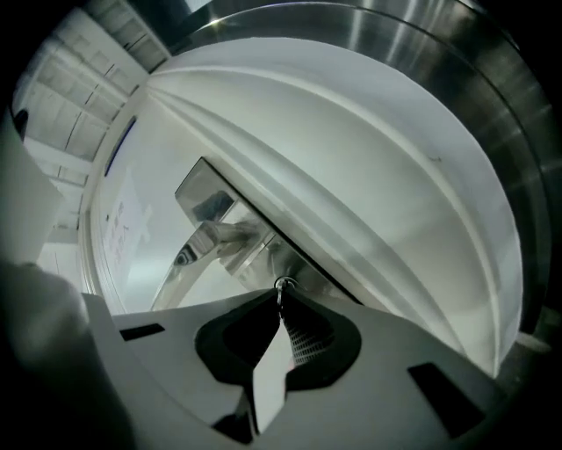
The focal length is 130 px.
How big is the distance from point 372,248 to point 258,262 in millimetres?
103

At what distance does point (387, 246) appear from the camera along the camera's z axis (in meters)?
0.087

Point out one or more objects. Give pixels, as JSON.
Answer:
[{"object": "key", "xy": [284, 284]}]

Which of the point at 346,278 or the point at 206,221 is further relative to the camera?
the point at 346,278

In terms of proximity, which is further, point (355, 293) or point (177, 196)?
point (177, 196)

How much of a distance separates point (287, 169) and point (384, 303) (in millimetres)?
158

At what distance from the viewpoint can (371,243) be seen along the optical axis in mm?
91

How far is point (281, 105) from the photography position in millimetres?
99

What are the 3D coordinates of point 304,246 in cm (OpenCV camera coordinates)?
(2.1, 2.1, 13.0)

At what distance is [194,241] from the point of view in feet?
0.270

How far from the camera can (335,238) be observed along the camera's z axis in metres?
0.099

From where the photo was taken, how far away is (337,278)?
119mm

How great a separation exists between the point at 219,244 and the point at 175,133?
0.874ft

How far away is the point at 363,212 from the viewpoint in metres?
0.091

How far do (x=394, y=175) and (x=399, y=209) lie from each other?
26 millimetres

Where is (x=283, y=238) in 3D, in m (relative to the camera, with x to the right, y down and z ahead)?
(0.000, 0.013, 0.128)

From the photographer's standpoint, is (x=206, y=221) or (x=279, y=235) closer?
(x=206, y=221)

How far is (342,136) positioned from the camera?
87 millimetres
